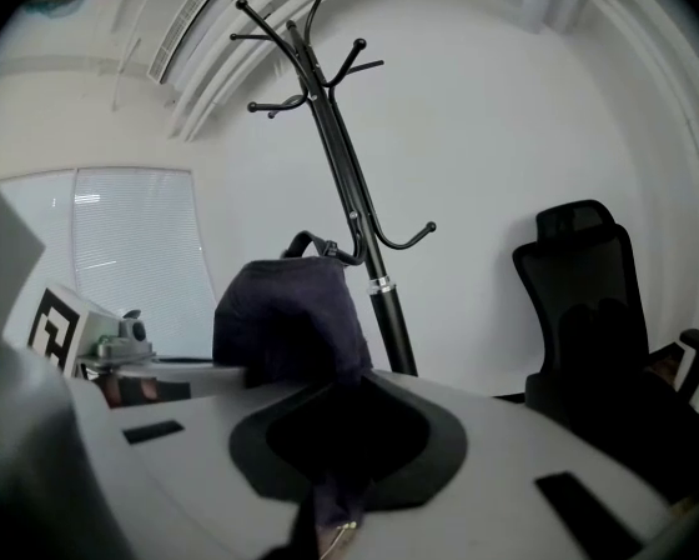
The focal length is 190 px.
A string stretched from the spot at (444, 289) to the spot at (513, 263) would measure 32 centimetres.
The segment joining the spot at (222, 274) and the spot at (337, 211) has a length of 123 centimetres.
Between the spot at (337, 211) and the spot at (517, 188), the lens is nearest to the spot at (517, 188).
The spot at (513, 263) lies at roughly 61 centimetres from the camera.
The depth of the spot at (237, 203) is 146 centimetres.
The distance from the camera to the spot at (222, 274) is 151 centimetres.
